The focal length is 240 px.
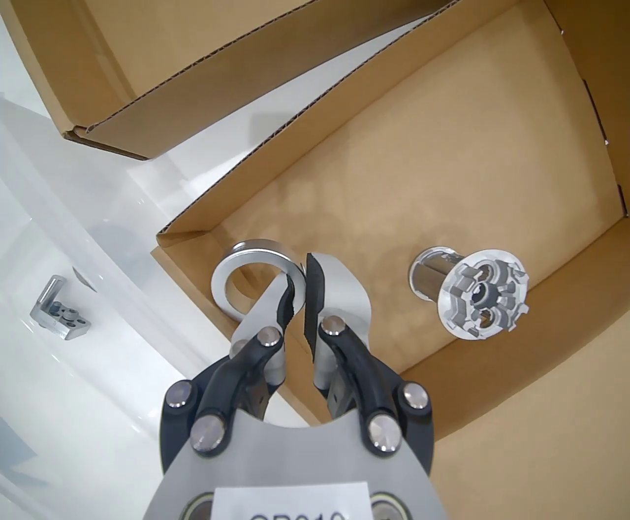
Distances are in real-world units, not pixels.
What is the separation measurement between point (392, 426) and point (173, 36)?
0.238 metres

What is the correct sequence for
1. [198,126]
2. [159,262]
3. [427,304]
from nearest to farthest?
[159,262] < [198,126] < [427,304]

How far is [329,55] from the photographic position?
14.6 cm

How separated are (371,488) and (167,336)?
20.2 cm

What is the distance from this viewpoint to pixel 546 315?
0.173 m

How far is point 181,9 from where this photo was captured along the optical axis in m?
0.143

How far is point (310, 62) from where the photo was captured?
5.65 inches

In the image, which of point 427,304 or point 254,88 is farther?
point 427,304

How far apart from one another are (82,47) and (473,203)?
292 millimetres

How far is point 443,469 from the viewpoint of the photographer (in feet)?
0.504

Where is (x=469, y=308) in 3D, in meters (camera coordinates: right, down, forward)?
(0.096, 0.031, 0.140)

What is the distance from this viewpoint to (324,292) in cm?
9.5

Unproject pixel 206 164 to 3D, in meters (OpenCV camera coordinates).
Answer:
(-0.074, -0.068, 0.170)

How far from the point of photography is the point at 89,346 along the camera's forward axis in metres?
0.204

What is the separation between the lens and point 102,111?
13.0cm

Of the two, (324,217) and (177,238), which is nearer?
(177,238)

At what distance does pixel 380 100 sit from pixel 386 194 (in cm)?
6.7
